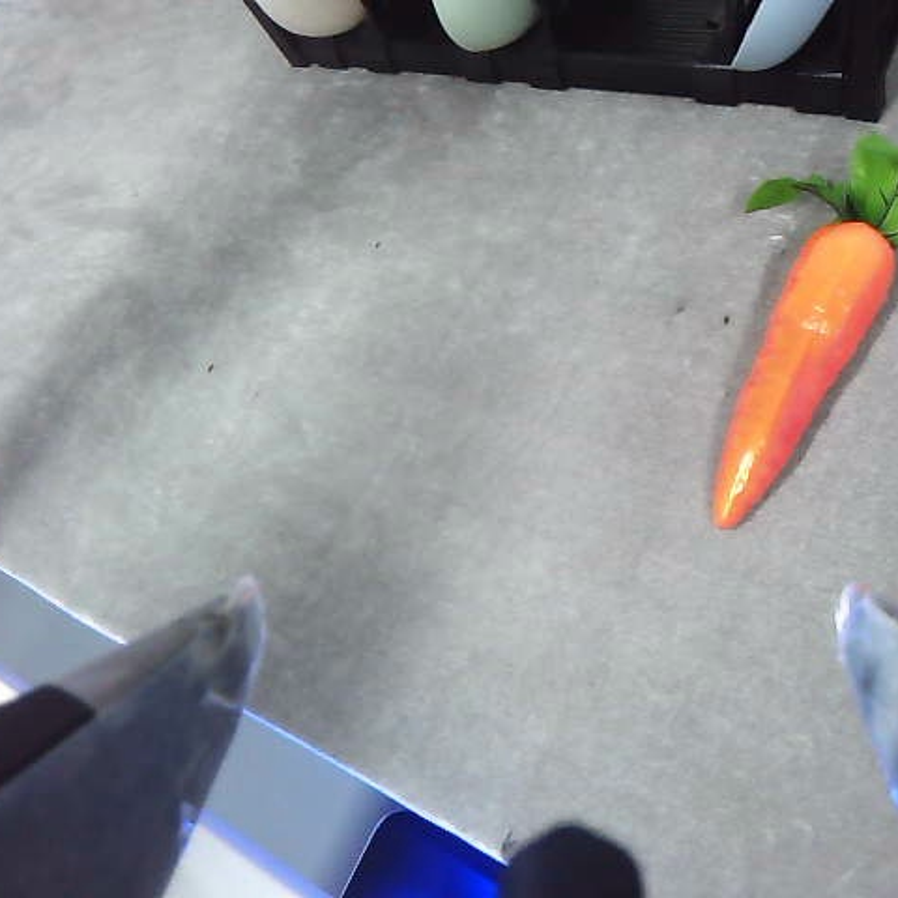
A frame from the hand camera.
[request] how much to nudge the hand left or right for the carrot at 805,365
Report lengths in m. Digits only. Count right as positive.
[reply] +0.103
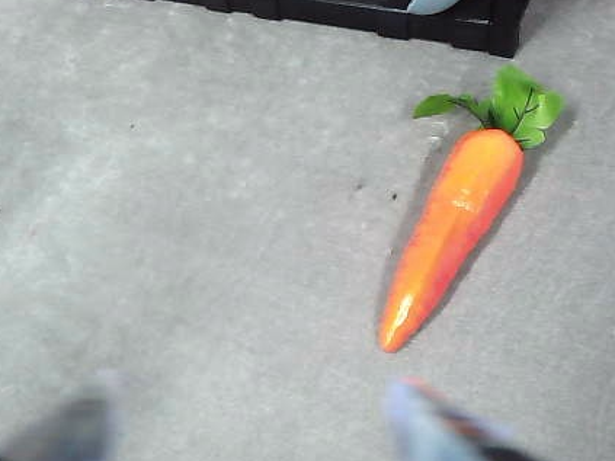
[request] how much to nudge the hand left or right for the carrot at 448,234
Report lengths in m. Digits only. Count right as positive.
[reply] +0.106
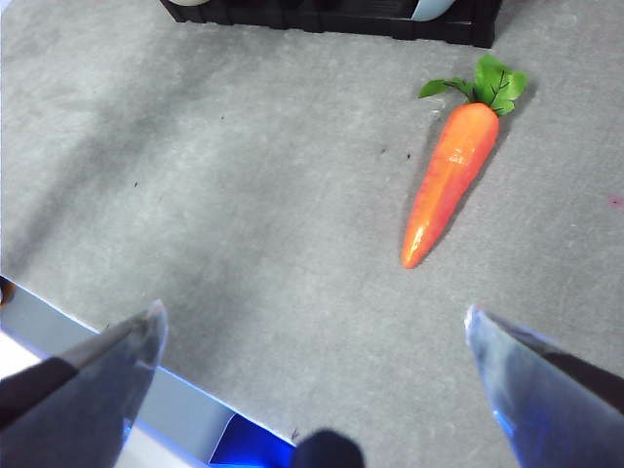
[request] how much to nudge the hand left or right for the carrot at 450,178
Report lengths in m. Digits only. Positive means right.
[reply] +0.102
